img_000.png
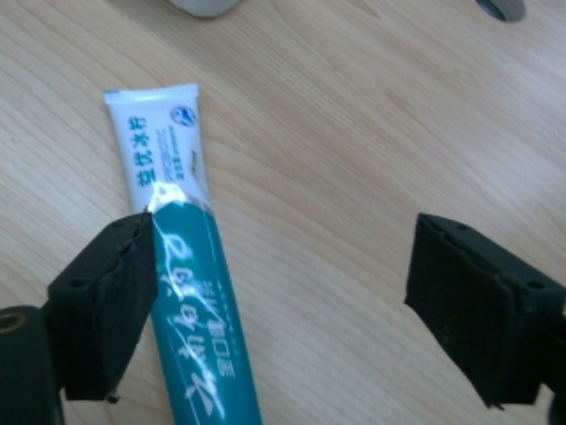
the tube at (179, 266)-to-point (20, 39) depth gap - 3.5 cm.
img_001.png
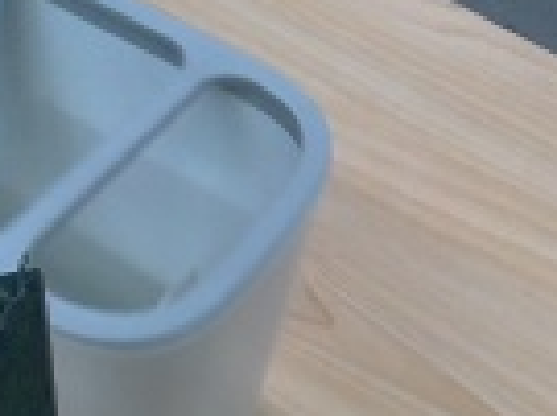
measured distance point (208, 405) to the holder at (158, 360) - 4.2 cm.
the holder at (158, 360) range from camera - 15.6 cm.
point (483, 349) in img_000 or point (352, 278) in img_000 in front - Point (483, 349) in img_000.
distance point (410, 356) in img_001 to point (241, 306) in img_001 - 13.5 cm.
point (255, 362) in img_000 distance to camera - 16.6 cm.
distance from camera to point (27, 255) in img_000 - 15.1 cm.
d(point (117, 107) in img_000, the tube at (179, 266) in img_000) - 8.5 cm.
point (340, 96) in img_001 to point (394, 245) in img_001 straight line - 7.7 cm.
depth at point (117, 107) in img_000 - 17.6 cm.
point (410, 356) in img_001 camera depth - 28.9 cm.
